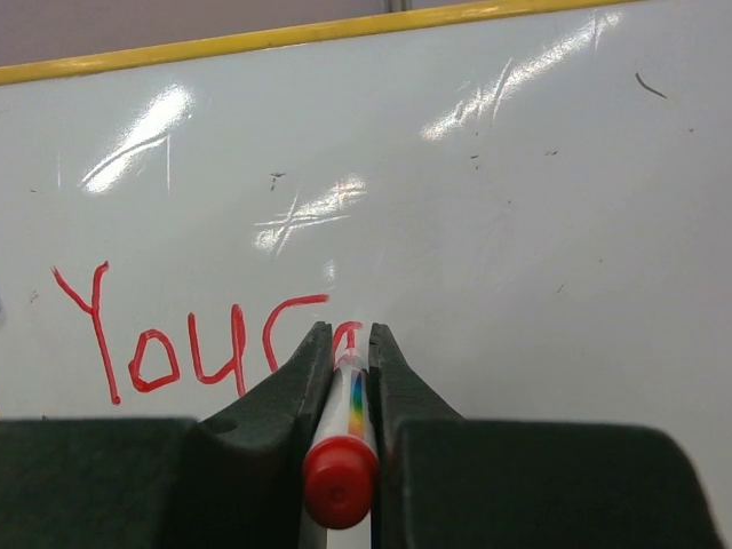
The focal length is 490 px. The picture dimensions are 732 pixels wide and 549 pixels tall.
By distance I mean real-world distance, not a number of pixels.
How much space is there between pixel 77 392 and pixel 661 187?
0.770 feet

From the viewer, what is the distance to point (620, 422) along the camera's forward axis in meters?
0.19

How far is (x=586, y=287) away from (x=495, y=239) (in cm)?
3.7

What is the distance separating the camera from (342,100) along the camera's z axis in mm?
167

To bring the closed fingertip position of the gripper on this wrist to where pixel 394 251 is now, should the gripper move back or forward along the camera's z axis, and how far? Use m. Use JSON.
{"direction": "forward", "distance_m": 0.026}

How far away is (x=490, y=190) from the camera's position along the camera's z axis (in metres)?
0.17

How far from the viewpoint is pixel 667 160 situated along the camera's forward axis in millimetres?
163

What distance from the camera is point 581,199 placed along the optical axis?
0.547ft

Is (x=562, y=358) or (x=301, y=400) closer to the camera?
(x=301, y=400)

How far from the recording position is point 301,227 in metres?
0.18

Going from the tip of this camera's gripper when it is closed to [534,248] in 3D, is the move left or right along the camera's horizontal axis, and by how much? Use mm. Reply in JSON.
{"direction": "right", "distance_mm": 63}

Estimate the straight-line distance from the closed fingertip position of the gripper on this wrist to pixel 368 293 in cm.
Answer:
3.3

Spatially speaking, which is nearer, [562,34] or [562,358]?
[562,34]

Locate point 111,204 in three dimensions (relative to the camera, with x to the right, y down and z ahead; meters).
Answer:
(-0.094, -0.026, 0.182)

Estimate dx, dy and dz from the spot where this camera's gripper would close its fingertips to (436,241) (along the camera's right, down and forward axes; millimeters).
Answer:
(28, -30, 24)

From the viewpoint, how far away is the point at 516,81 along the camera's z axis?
0.528 ft

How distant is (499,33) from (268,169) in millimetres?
90

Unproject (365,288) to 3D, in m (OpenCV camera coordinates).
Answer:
(0.000, 0.005, 0.179)

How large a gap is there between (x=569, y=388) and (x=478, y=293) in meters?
0.05

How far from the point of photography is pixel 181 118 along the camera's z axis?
173mm

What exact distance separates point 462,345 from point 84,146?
15.5cm

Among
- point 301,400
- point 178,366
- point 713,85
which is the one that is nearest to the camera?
point 301,400

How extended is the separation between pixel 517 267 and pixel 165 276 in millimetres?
130

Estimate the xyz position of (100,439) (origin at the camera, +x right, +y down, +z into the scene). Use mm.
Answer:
(-19, 12, 35)

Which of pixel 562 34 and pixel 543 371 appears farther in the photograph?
pixel 543 371

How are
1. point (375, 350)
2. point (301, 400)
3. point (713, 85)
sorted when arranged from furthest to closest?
point (713, 85)
point (375, 350)
point (301, 400)

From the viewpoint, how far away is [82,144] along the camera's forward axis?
0.18 metres
